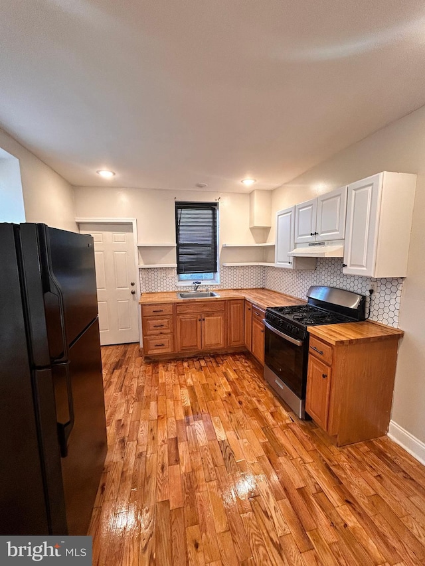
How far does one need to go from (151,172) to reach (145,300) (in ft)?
5.66

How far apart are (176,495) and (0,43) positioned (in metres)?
2.70

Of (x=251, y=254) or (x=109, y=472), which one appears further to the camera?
(x=251, y=254)

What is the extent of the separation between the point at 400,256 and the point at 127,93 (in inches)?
89.9

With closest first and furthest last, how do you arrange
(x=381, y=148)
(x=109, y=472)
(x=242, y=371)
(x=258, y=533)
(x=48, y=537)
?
(x=48, y=537) < (x=258, y=533) < (x=109, y=472) < (x=381, y=148) < (x=242, y=371)

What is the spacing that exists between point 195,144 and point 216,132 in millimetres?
295

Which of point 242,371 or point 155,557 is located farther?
point 242,371

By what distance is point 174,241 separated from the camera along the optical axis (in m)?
3.89

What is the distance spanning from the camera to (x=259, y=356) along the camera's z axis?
3.06 metres

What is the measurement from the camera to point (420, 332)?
1748mm

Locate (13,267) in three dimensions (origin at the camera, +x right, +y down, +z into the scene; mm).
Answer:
(-768, -59, 891)

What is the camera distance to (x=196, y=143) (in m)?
2.19

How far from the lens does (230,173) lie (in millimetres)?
3012

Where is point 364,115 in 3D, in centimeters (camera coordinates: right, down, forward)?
(116, -128, 176)

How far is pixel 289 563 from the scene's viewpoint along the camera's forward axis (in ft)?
3.81

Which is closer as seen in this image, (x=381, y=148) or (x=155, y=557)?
(x=155, y=557)

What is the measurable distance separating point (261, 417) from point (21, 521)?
1795mm

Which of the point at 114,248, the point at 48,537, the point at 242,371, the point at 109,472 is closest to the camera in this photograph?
the point at 48,537

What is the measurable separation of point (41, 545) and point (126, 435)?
3.33 ft

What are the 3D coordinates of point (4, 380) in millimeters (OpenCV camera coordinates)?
(-839, 393, 930)

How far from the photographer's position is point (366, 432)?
1.95 m

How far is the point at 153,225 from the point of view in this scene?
3811mm

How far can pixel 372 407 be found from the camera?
1.93m
